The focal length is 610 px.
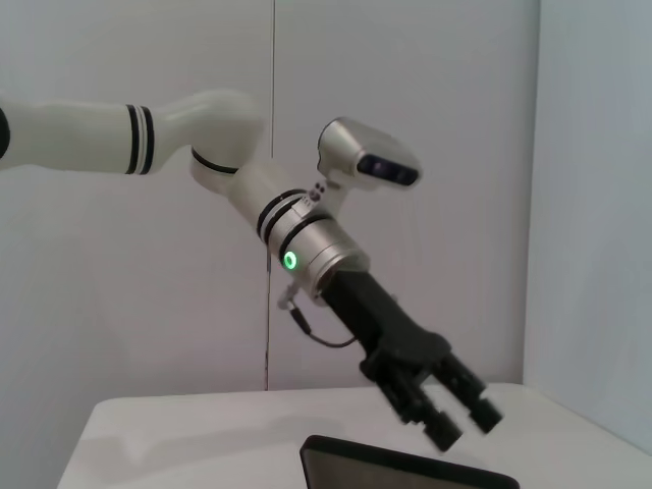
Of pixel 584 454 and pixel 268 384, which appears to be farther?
pixel 268 384

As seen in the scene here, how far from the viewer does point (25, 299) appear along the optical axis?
2.525 feet

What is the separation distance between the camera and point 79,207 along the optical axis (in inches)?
30.19

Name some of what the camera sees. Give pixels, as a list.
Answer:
- case (408, 467)

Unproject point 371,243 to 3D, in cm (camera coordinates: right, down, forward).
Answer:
(5.1, -0.3, 81.7)

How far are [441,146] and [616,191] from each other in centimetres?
23.1

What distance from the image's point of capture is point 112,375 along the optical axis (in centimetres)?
79.9

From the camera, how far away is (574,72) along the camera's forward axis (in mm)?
749

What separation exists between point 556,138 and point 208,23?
451 mm

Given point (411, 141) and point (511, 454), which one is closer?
point (511, 454)

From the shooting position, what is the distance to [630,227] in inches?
25.82

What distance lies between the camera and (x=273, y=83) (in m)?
0.772

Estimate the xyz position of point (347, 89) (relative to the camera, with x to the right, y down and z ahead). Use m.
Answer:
(0.019, -0.201, 0.790)

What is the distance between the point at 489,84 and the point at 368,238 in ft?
0.856

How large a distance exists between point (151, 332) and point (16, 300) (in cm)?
16.5

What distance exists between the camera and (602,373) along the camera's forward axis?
0.691 metres

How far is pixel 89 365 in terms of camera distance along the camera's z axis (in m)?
0.792
